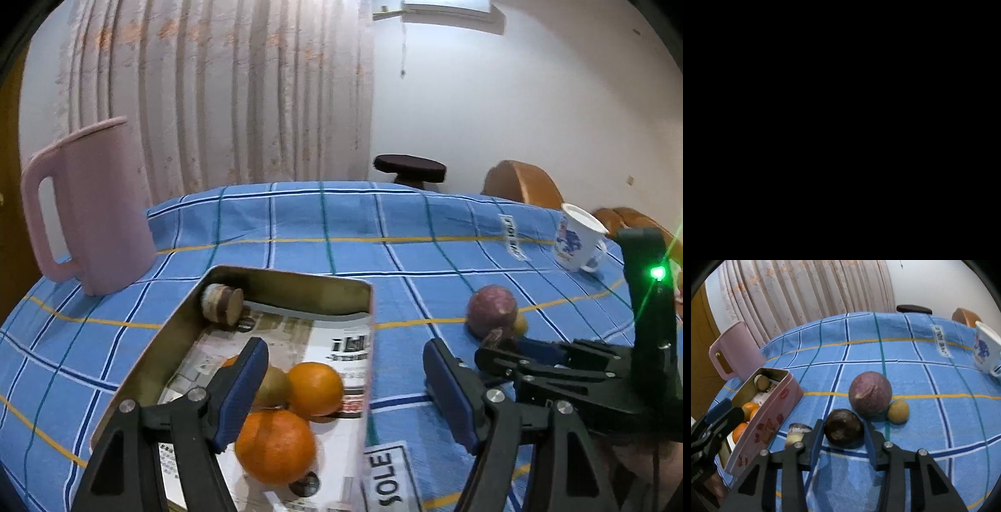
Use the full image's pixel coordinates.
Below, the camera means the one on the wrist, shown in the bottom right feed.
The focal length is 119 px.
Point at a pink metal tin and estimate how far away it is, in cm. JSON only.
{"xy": [768, 420], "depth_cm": 14.1}
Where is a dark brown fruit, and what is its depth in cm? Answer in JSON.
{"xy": [844, 427], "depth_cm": 10.6}
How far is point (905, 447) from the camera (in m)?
0.101
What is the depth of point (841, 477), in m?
0.098
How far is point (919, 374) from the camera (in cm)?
15.8
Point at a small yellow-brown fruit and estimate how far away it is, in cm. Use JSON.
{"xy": [898, 411], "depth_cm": 11.3}
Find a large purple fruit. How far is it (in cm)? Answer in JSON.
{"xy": [870, 393], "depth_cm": 10.9}
